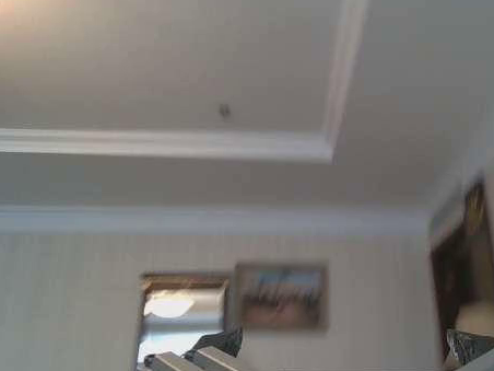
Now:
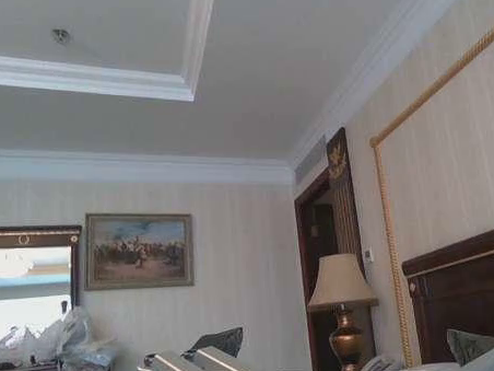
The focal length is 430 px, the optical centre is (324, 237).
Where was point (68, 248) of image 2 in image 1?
[220, 293]
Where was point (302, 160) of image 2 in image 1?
[437, 210]
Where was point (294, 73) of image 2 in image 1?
[429, 126]
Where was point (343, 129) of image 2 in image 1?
[482, 177]
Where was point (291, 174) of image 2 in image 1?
[425, 224]
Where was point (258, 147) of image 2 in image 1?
[392, 198]
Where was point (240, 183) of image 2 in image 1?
[374, 233]
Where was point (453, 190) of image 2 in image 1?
out of view
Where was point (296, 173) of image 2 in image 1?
[430, 223]
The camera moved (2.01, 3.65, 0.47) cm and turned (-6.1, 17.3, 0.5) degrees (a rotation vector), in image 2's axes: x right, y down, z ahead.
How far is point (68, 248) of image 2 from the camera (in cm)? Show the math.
In image 1: (220, 293)
Lens distortion: small
Without the rotation = (220, 293) rotated by (6.1, -17.3, -0.5) degrees = (69, 252)
Shift in y = 252 - 248 = 4 px, too small to triangulate
Estimated depth ≈ 323.7 cm
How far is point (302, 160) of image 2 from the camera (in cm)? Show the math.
In image 1: (437, 210)
Lens distortion: small
Without the rotation = (437, 210) rotated by (6.1, -17.3, -0.5) degrees = (305, 164)
Shift in y = 164 - 160 = 4 px, too small to triangulate
Estimated depth ≈ 386.9 cm
